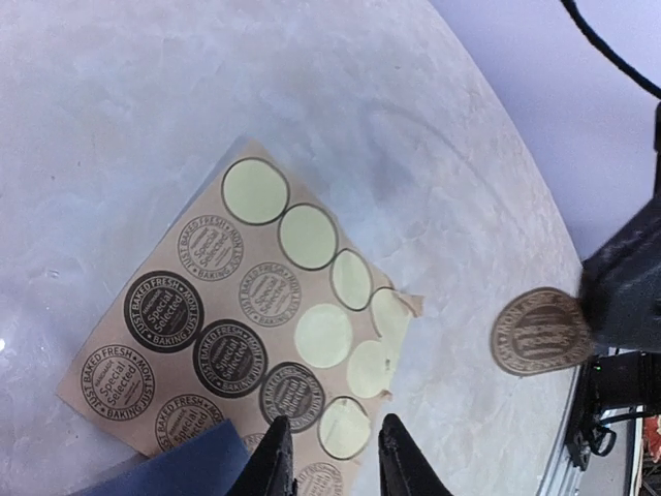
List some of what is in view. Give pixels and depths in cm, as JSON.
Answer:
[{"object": "brown sticker sheet", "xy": [207, 319], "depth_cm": 11.9}]

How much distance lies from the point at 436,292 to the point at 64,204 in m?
0.180

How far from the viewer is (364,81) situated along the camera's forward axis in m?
0.214

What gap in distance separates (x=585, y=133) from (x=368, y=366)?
42.1 centimetres

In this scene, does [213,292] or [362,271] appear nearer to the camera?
[213,292]

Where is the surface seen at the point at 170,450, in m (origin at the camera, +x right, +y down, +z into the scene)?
(-0.051, 0.064, 0.097)

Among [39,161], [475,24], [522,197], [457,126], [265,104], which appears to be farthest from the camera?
[475,24]

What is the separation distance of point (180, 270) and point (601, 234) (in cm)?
52.7

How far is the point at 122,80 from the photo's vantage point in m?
0.121

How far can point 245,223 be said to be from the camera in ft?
0.451

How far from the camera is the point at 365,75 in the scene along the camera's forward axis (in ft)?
0.712

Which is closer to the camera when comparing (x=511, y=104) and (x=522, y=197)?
(x=522, y=197)

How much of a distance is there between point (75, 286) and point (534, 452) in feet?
1.017

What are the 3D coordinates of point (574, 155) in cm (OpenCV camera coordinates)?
(31.6, -12.1, 39.1)

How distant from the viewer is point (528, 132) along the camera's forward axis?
41.0cm

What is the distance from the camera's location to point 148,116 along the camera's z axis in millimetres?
125

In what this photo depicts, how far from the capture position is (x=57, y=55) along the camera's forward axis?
0.104 metres

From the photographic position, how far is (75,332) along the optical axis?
0.301ft
